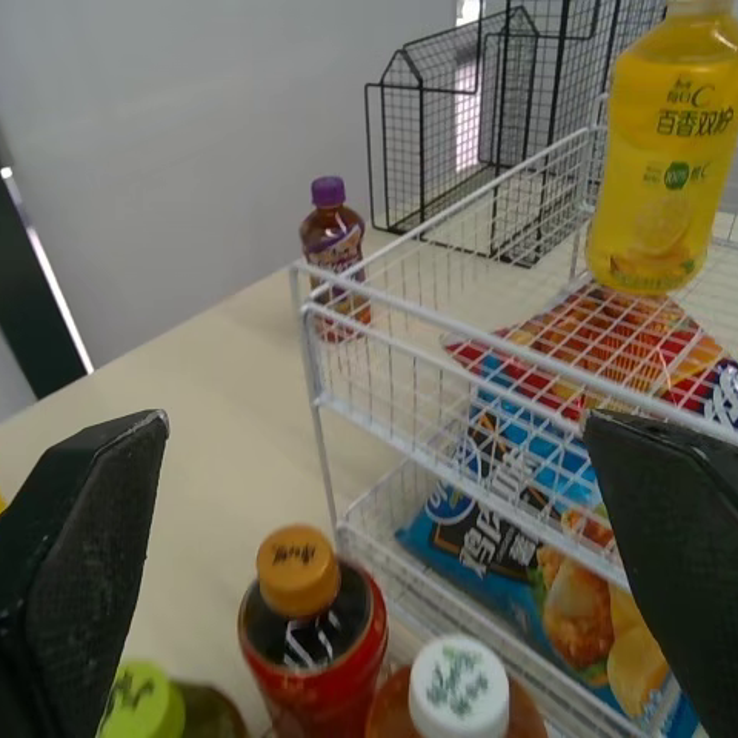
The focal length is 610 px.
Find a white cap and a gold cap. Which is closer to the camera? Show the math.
White cap: at (460, 683), depth ~ 18.3 cm
Gold cap: at (299, 575), depth ~ 22.2 cm
Depths: 18.3 < 22.2
Answer: white cap
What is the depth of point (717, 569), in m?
0.069
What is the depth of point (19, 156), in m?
0.711
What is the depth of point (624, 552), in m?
0.090
